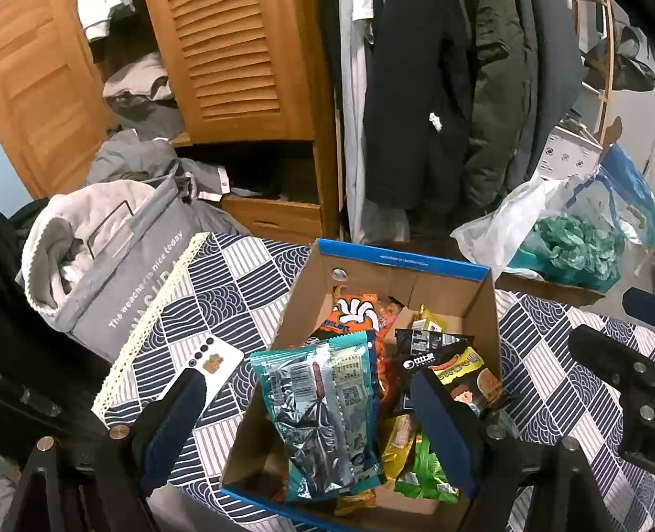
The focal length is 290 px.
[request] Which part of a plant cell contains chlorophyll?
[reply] The chloroplasts
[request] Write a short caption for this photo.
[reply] Box of snacks in a cluttered room
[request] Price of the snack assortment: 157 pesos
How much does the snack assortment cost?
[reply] The snack assortment costs 157 pesos.
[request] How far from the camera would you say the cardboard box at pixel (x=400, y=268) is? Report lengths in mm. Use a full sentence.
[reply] Along the camera's viewing axis, the cardboard box at pixel (x=400, y=268) is 355 mm out.
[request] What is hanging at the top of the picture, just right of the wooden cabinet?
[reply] Several dark jackets and other clothes are hanging there.
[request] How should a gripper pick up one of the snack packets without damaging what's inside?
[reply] Pinch it gently by its sealed edge
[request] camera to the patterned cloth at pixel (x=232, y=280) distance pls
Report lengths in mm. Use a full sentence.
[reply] The distance between the lens and the patterned cloth at pixel (x=232, y=280) is 473 mm.
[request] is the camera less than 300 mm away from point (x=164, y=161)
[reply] no
